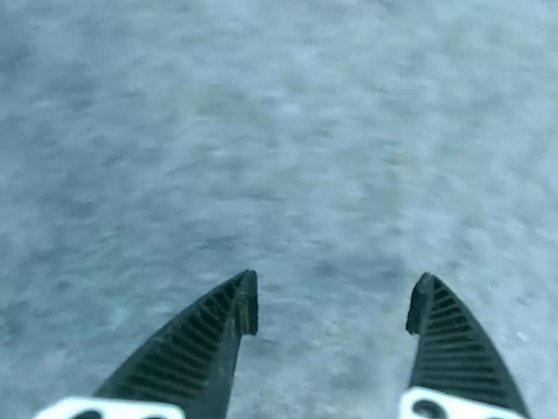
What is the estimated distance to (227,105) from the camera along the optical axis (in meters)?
0.127

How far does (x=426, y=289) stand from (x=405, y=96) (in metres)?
0.064

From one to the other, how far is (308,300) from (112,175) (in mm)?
75

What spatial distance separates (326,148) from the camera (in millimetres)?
129

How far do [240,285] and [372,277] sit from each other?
45 millimetres

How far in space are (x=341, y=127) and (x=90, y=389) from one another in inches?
4.53

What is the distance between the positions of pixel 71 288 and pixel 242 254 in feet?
0.178

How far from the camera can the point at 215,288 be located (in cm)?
10.9

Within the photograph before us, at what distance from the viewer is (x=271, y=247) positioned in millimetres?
128

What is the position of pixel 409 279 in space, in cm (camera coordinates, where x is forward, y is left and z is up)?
(13.1, -4.0, -2.3)

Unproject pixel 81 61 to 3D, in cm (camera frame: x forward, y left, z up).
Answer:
(12.5, 6.6, 4.7)

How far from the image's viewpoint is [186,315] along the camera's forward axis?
0.099 meters

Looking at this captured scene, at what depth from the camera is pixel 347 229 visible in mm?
130

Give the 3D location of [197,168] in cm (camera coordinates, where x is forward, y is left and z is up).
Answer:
(12.6, 3.0, 1.3)

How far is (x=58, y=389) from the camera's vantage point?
0.122 metres

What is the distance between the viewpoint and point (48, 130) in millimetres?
124

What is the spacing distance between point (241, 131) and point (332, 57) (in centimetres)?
3.9

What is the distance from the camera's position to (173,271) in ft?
0.413
